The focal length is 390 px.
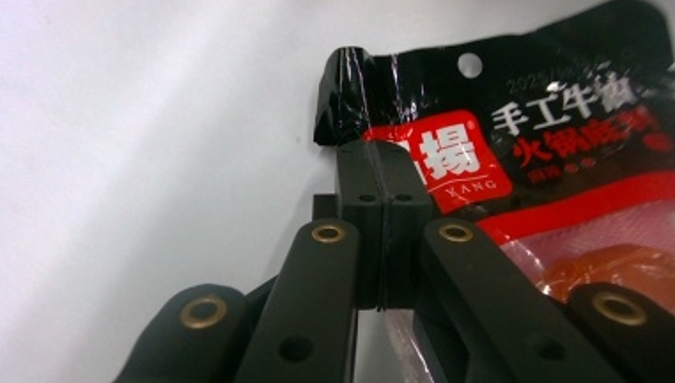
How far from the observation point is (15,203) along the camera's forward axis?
109 millimetres

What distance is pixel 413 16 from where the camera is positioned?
0.138 metres

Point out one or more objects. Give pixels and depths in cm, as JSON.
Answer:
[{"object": "packet", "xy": [571, 153], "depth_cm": 10.1}]

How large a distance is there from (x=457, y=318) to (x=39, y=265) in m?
0.108

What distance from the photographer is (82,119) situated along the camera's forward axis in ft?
0.389

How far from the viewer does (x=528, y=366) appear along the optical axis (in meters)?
0.041

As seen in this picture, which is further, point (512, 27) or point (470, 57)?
point (512, 27)

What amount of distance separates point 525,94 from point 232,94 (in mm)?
89

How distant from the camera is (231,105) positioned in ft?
0.401

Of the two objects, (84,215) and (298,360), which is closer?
(298,360)

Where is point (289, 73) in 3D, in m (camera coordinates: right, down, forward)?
(-0.016, -0.039, 0.127)

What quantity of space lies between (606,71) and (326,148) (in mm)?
85

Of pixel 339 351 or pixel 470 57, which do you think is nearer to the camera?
pixel 339 351

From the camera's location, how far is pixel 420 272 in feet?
0.226

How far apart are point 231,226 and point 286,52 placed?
0.204 feet

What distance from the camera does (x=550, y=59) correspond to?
112 mm

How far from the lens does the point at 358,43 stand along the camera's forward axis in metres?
0.133

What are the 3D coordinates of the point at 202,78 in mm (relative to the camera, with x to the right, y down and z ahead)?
(-44, -37, 125)
